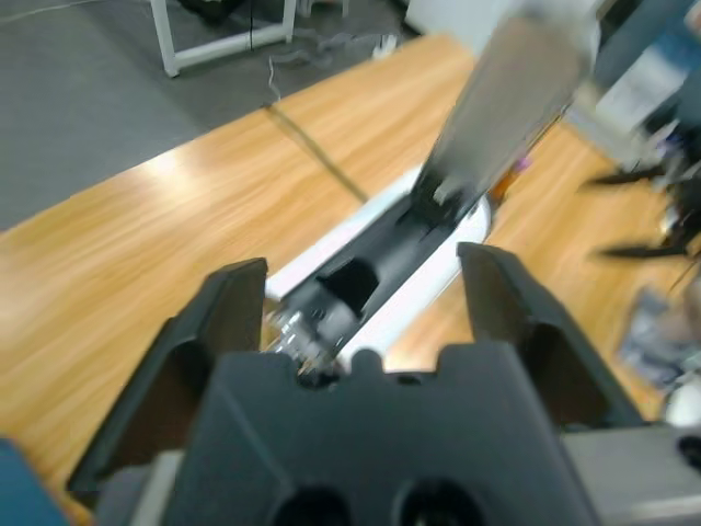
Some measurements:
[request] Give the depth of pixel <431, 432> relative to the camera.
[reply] 4.6 cm.
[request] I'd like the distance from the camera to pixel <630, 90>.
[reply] 163.3 cm.
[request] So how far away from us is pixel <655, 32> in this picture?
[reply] 157.1 cm.
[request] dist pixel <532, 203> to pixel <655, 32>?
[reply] 189.7 cm.
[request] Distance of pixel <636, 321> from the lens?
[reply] 52.6 cm.
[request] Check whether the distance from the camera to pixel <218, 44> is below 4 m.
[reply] Yes.
